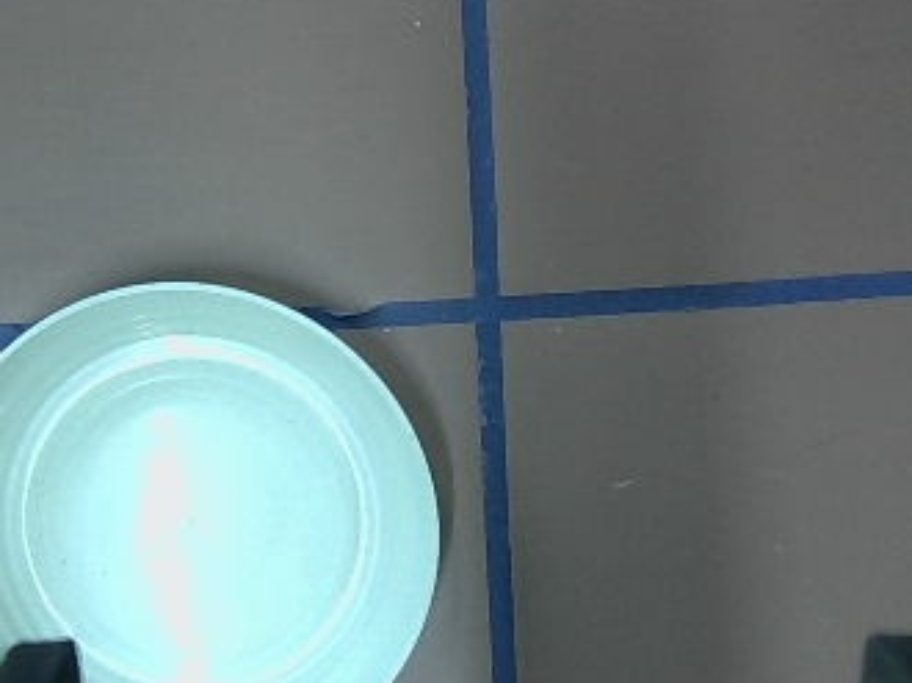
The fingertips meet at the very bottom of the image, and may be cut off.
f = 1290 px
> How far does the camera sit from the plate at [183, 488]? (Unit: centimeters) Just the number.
51.6
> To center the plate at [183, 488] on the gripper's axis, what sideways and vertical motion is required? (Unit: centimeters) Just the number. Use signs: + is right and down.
(-9.6, 8.8)
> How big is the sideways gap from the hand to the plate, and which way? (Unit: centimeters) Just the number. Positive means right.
-9.6
